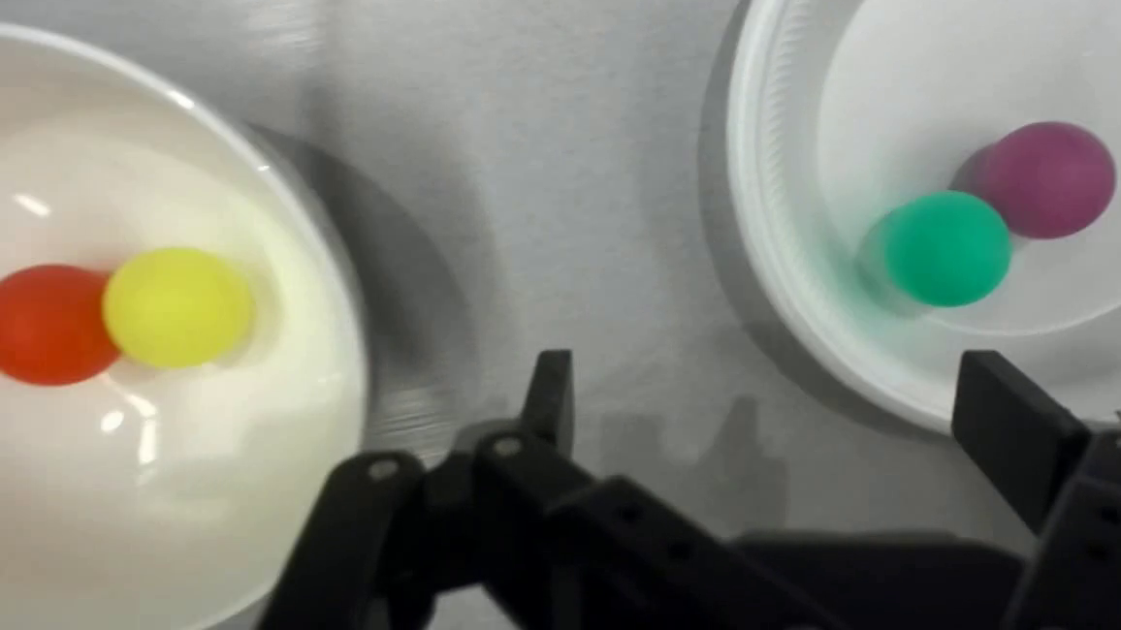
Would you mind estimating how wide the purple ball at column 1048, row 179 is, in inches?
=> about 1.5 in
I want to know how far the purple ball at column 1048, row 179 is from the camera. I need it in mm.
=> about 219 mm
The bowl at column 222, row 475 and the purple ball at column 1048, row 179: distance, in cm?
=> about 29.5 cm
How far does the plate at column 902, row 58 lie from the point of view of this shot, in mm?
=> about 245 mm
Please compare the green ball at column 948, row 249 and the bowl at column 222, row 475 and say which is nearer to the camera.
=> the green ball
